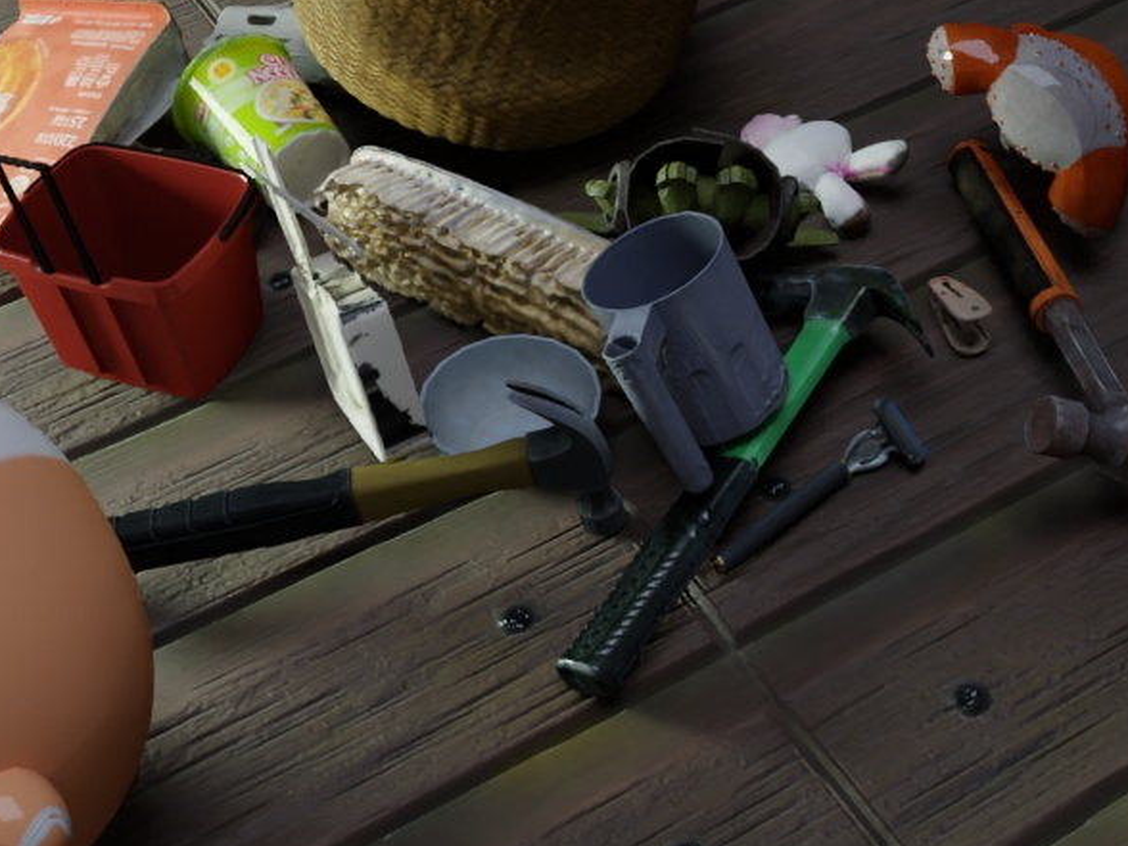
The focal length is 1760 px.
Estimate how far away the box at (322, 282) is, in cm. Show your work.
Edges: (264, 142), (380, 461)
Actual size ≈ 19.4 cm
Size in pixels = sqrt((380 - 264)^2 + (461 - 142)^2) = 339 px
Distance from the camera = focal length * actual size / size in pixels = 1760 * 19.4 / 339 = 100.7 cm
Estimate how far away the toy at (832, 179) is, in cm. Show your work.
Edges: (740, 131), (868, 215)
Actual size ≈ 10.2 cm
Size in pixels = sqrt((868 - 740)^2 + (215 - 131)^2) = 153 px
Distance from the camera = focal length * actual size / size in pixels = 1760 * 10.2 / 153 = 117.3 cm
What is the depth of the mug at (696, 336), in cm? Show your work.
Edges: (599, 256), (712, 485)
Actual size ≈ 13.9 cm
Size in pixels = sqrt((712 - 599)^2 + (485 - 256)^2) = 255 px
Distance from the camera = focal length * actual size / size in pixels = 1760 * 13.9 / 255 = 95.9 cm
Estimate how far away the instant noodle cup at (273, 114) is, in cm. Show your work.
Edges: (194, 56), (329, 176)
Actual size ≈ 12.7 cm
Size in pixels = sqrt((329 - 194)^2 + (176 - 56)^2) = 181 px
Distance from the camera = focal length * actual size / size in pixels = 1760 * 12.7 / 181 = 123.5 cm
